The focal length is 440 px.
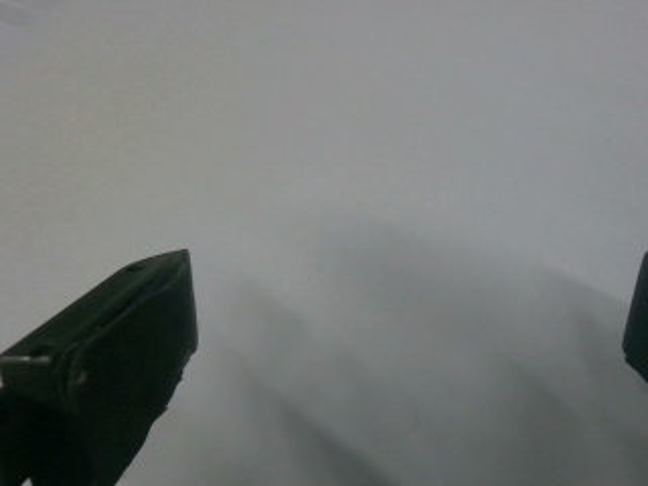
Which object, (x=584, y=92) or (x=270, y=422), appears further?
(x=584, y=92)

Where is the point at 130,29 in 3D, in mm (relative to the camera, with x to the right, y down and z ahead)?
(-112, -125, 266)

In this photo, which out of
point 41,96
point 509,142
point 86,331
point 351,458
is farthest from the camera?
point 41,96

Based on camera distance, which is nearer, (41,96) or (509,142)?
(509,142)

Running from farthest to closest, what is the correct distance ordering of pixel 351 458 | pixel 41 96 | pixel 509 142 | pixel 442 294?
pixel 41 96, pixel 509 142, pixel 442 294, pixel 351 458

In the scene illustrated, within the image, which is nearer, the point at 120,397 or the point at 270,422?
the point at 120,397

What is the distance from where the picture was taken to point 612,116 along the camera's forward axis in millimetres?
160

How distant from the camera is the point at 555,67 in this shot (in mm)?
183

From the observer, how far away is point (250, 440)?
0.116 meters

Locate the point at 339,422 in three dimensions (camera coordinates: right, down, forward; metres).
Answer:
(0.004, 0.047, 0.114)

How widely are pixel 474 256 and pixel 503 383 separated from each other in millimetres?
41

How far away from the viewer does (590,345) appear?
112 millimetres

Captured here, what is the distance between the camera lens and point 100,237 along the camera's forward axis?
169mm

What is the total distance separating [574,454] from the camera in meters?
0.099

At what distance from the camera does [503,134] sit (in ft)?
0.541

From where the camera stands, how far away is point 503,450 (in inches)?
4.04

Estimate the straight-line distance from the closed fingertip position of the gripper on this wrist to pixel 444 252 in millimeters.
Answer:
34

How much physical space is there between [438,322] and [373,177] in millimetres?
63

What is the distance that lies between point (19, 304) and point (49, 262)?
0.017 metres

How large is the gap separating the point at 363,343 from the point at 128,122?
156 millimetres

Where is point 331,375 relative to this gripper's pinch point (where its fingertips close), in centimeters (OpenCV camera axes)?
(-1.7, 3.0, 1.1)

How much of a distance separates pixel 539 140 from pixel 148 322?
150 mm

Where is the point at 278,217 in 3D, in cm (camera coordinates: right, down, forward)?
(-1.6, -0.9, 16.0)

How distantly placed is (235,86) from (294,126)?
46 mm

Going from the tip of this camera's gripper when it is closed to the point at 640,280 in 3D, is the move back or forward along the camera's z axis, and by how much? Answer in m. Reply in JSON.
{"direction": "back", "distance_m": 0.031}

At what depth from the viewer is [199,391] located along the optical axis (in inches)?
4.98

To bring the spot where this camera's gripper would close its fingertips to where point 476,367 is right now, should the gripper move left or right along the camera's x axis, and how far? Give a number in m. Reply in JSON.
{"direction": "right", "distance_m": 0.022}
